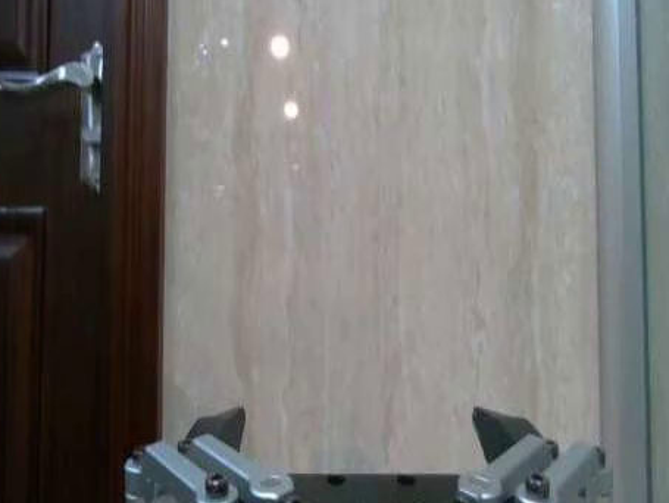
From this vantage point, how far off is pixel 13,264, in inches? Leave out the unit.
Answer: 24.8
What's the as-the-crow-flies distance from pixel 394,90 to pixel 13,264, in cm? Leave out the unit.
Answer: 52.3
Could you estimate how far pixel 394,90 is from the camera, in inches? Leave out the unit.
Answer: 22.0
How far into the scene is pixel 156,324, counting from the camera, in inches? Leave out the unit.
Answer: 20.3
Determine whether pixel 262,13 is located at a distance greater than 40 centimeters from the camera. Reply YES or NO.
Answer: YES.
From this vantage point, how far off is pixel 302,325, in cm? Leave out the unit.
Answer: 54.3
